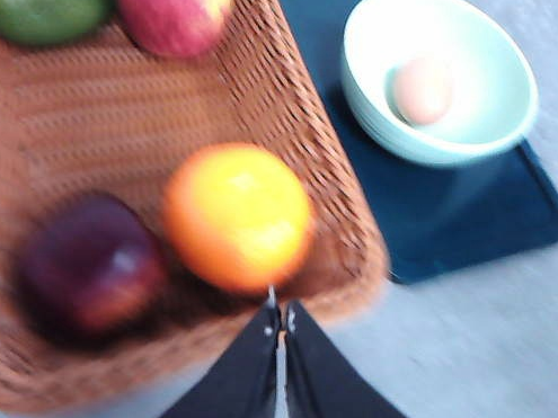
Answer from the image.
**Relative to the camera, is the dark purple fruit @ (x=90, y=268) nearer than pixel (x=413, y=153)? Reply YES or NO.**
YES

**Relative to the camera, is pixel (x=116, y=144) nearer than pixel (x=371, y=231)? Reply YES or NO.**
NO

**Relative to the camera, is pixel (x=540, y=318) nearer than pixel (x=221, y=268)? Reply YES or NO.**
NO

